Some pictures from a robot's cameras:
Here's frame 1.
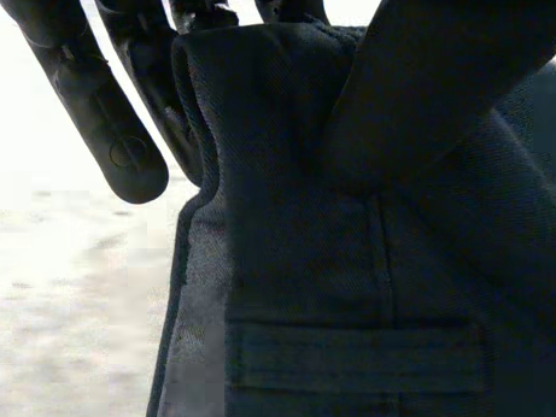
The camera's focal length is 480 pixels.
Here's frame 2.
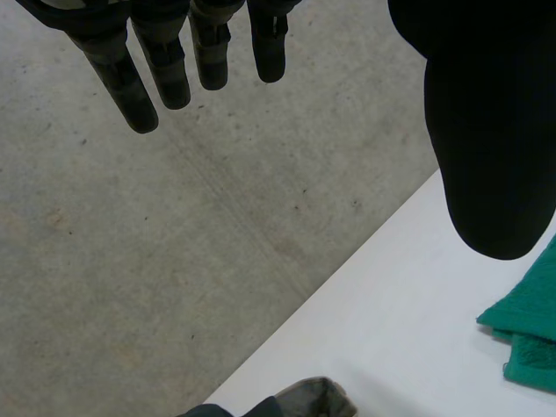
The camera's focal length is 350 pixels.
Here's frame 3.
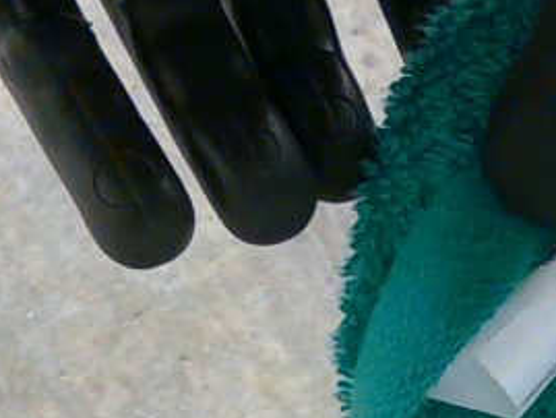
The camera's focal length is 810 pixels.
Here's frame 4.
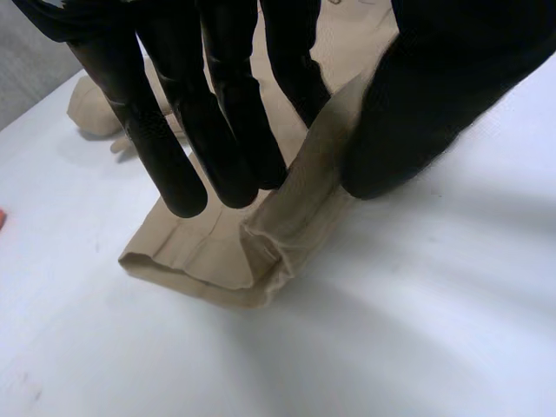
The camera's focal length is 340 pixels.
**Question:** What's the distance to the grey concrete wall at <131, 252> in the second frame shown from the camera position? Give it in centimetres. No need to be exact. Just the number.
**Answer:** 61

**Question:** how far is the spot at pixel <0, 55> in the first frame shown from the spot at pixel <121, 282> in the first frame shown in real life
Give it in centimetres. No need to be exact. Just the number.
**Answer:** 51

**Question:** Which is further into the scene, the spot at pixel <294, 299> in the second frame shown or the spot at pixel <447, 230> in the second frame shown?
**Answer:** spot at pixel <294, 299> in the second frame shown

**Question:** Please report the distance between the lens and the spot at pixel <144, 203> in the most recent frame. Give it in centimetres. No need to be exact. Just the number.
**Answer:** 34

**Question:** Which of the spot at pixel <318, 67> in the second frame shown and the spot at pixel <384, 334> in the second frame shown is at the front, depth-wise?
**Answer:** spot at pixel <384, 334> in the second frame shown

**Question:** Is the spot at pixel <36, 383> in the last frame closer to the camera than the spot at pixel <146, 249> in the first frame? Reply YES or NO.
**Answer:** YES

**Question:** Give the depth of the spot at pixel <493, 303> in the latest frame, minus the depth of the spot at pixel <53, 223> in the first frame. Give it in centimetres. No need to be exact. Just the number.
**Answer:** -48

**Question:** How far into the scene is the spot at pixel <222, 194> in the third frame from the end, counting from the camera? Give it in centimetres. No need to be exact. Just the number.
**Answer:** 67

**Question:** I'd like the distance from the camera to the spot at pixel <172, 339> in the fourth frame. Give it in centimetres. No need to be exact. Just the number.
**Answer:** 24

